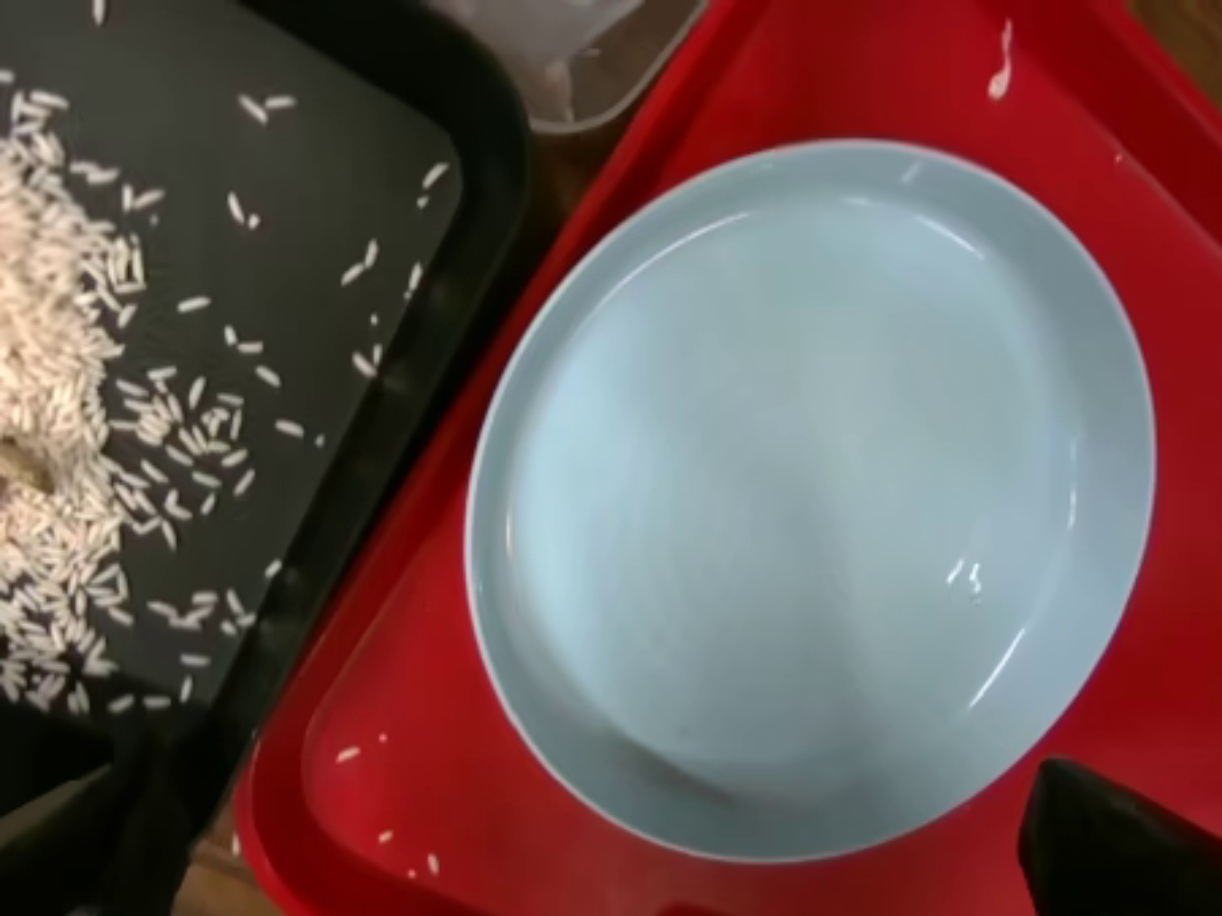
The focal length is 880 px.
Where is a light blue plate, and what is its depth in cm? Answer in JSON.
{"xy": [814, 486], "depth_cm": 23.7}
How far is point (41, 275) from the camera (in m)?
0.18
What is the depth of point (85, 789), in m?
0.08
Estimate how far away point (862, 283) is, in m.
0.23
